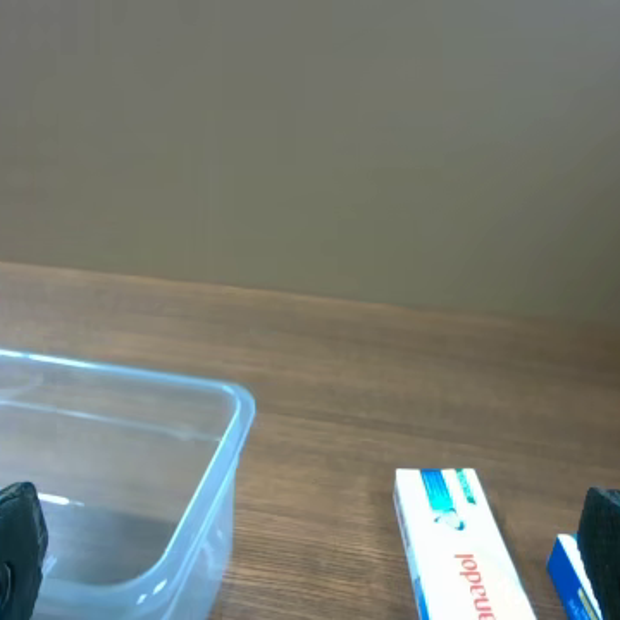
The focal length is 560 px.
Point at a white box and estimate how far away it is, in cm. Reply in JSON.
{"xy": [464, 576], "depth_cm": 28.5}
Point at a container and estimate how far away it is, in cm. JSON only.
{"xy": [119, 436], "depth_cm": 30.2}
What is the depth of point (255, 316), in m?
0.588
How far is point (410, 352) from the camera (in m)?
0.540
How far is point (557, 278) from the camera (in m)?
0.601
